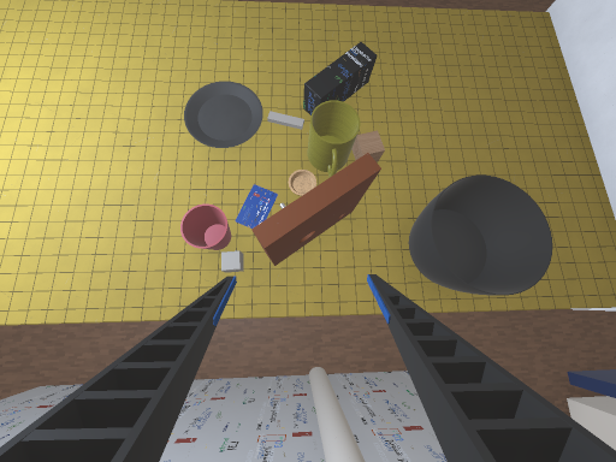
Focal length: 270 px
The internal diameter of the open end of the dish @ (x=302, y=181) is 0.048 metres.
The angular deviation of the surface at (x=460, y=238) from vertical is 90 deg.
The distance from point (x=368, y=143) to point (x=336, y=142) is 0.103 metres.
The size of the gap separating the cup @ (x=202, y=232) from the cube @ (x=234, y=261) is 0.009 metres.
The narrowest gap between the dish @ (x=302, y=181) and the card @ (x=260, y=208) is 0.028 metres.
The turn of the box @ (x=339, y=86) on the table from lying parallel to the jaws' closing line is 43 deg.
